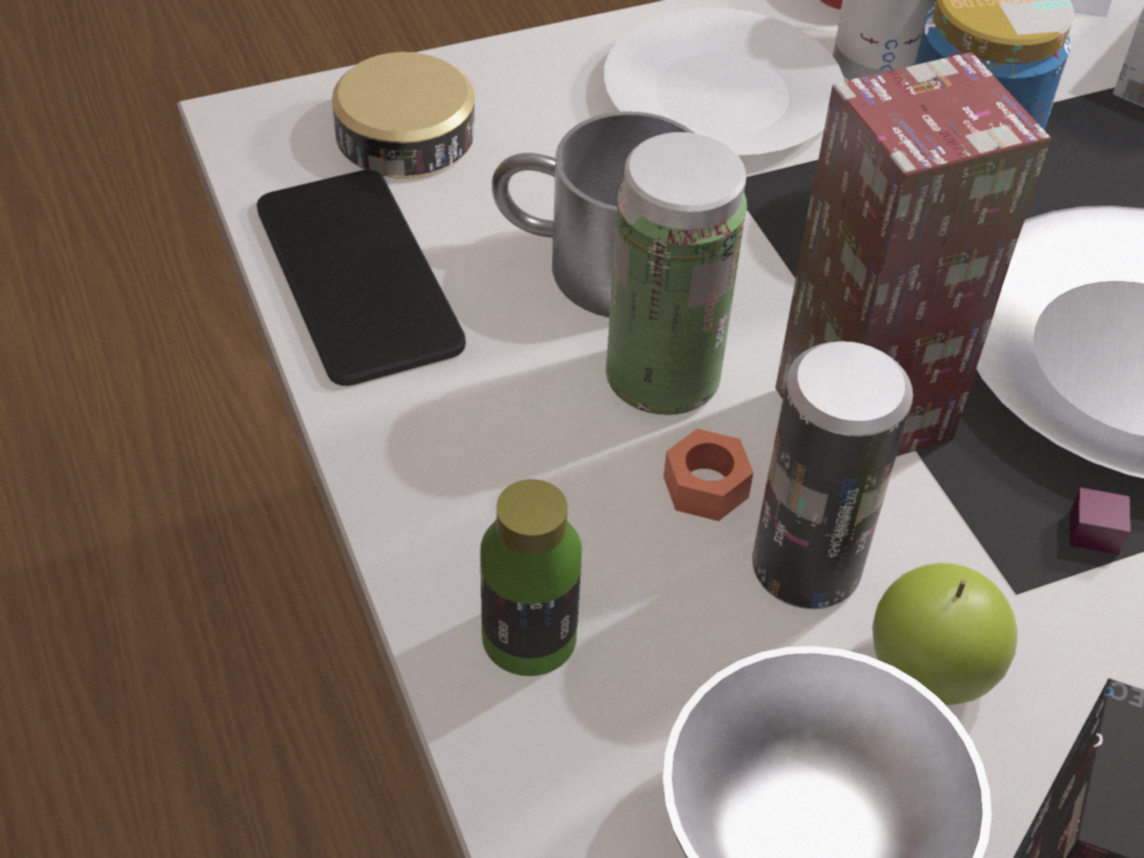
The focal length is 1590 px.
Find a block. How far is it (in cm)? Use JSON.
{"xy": [1099, 520], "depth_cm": 76.9}
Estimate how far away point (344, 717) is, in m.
1.520
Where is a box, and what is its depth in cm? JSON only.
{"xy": [915, 228], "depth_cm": 68.6}
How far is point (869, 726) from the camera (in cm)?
69.0
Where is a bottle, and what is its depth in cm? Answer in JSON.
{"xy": [530, 581], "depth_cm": 67.2}
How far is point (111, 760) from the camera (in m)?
1.482
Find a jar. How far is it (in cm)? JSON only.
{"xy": [674, 272], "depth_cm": 74.8}
